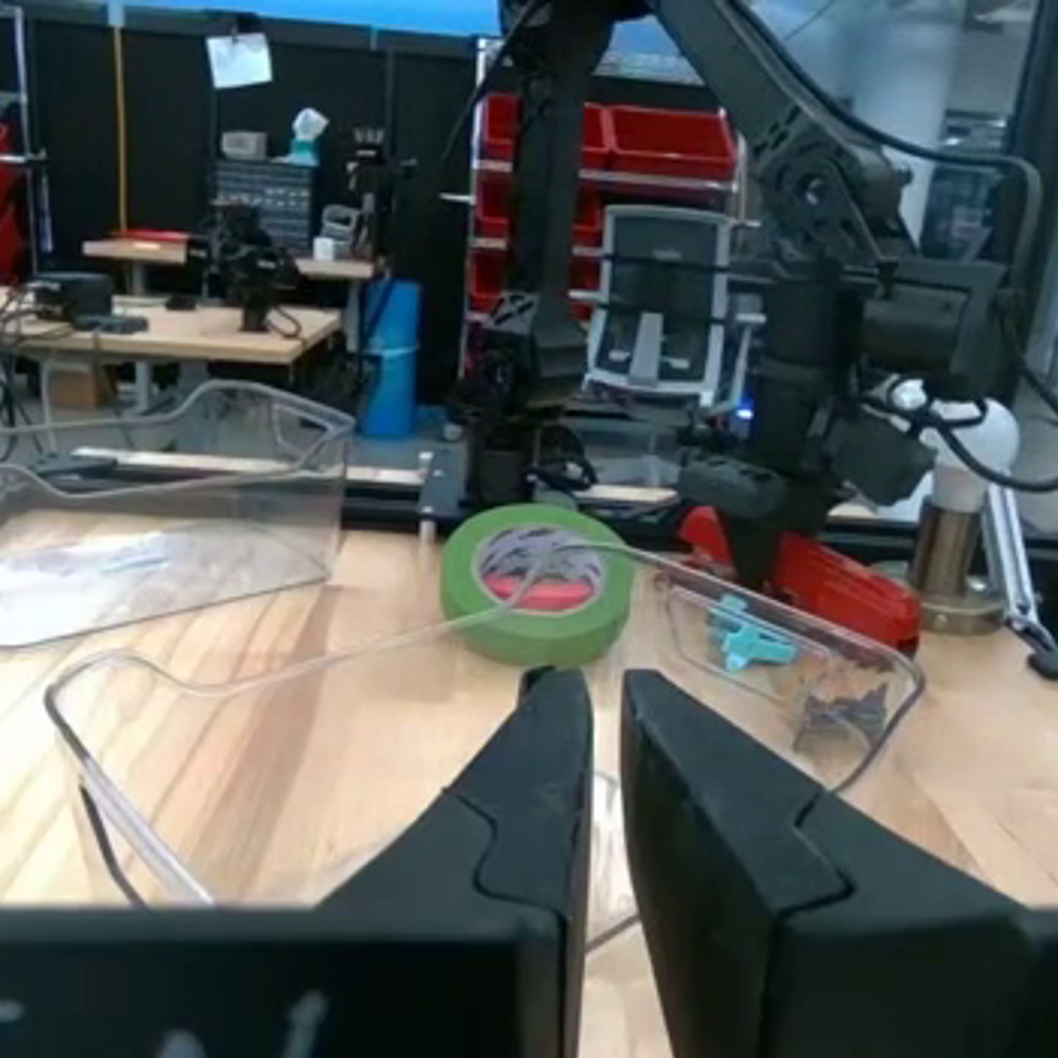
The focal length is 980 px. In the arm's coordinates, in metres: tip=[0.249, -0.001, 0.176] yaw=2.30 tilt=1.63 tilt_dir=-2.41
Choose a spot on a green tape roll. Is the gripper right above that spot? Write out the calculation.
Green tape roll: pixel (529, 637)
Going straight down, the gripper lands: below the image
Gap right in the image ≈ 0.007 m
Gap up in the image ≈ 0.410 m
Image right, in the arm's axes = (cos(yaw), sin(yaw)) = (cos(2.30), sin(2.30)) = (-0.666, 0.746)
Image up, in the arm's axes = (-sin(yaw), cos(yaw)) = (-0.746, -0.666)
Move = gap right × image right + gap up × image up = 0.007 × (-0.666, 0.746) + 0.410 × (-0.746, -0.666) = (-0.311, -0.268) m
Target = tip + move = (0.249, -0.001) + (-0.311, -0.268) = (-0.062, -0.269) m
Length of the move = √((-0.311)² + (-0.268)²) = 0.411 m
Lined up (within 0.02 m)? 0.411 ≥ 0.02, so no
